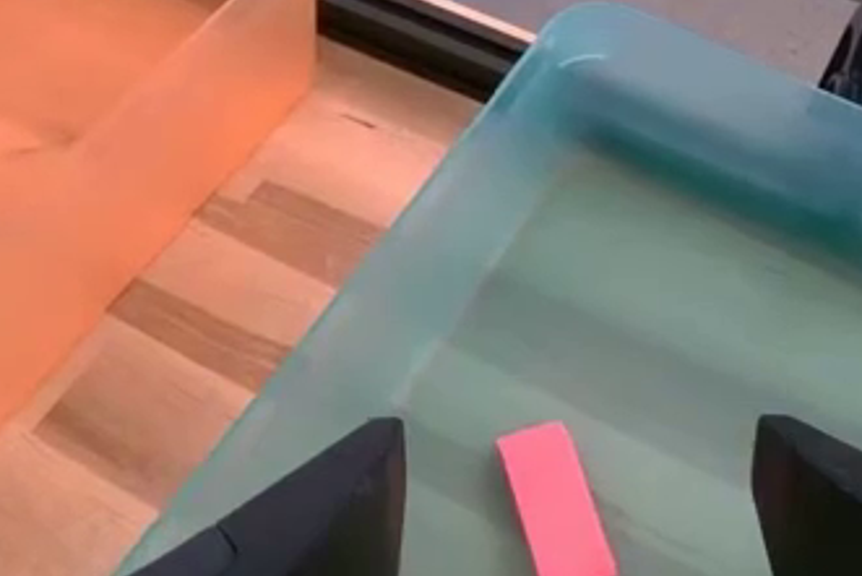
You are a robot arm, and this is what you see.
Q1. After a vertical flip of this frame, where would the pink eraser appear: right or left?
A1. right

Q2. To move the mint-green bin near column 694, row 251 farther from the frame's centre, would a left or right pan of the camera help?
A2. left

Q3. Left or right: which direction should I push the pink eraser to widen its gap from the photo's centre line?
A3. right

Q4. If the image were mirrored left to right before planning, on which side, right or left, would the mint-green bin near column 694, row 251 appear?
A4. left

